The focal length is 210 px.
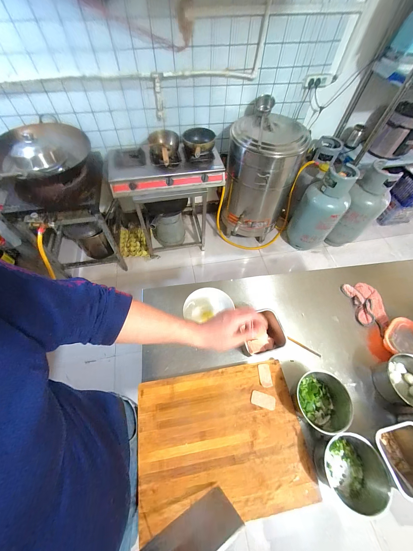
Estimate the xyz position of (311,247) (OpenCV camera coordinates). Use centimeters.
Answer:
(93.7, -25.2, 189.7)

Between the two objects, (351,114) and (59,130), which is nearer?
(59,130)

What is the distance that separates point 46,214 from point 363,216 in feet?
6.883

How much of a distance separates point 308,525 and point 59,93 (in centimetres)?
263.9

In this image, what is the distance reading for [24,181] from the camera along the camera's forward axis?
110.5 cm

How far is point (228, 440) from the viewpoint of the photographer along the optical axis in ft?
1.715

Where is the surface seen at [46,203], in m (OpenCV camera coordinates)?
(-0.886, -0.400, 1.180)

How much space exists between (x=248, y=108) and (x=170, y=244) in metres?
1.140

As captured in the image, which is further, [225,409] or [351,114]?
[351,114]

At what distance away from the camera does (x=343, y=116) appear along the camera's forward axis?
5.036 ft

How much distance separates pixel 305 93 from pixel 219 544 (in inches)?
80.69

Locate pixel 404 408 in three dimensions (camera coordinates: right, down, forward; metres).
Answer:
(0.517, 0.347, 0.556)

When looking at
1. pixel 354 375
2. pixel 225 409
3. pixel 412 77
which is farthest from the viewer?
pixel 412 77

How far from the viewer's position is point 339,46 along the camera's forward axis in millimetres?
1230

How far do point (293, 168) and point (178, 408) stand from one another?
1.448 m

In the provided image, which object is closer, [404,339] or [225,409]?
[225,409]

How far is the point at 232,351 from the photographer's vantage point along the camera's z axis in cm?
64.9

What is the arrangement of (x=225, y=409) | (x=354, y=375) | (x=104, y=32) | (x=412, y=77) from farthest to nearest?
(x=412, y=77), (x=104, y=32), (x=354, y=375), (x=225, y=409)

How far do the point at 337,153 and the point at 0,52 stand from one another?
79.43 inches

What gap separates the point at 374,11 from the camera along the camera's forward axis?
45.68 inches

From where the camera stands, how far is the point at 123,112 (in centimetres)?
135.4

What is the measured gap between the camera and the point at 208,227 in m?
1.996

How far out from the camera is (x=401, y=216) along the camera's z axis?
198.5 cm
